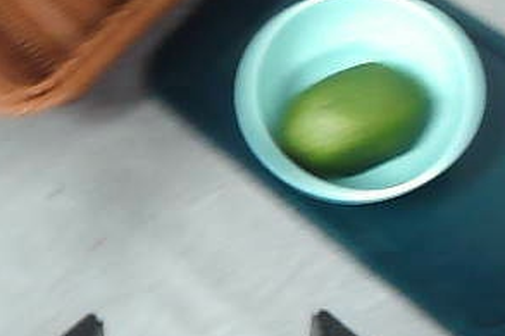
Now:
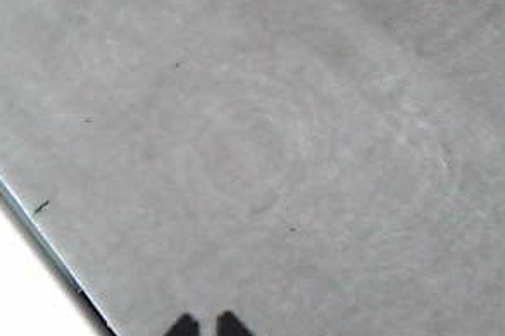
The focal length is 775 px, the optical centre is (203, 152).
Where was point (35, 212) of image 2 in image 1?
out of view
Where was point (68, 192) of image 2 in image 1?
out of view
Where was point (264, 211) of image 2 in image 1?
out of view
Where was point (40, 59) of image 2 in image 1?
out of view
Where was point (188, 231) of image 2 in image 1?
out of view
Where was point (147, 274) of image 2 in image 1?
out of view
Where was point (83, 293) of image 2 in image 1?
out of view
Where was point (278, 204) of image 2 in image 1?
out of view
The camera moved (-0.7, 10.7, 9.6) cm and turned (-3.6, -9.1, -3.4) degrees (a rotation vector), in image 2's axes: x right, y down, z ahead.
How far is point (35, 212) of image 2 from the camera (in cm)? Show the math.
Same point in image 1: out of view, so can't triangulate
Depth: about 36.2 cm
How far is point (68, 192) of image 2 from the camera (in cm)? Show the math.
Same point in image 1: out of view, so can't triangulate
Depth: about 36.1 cm
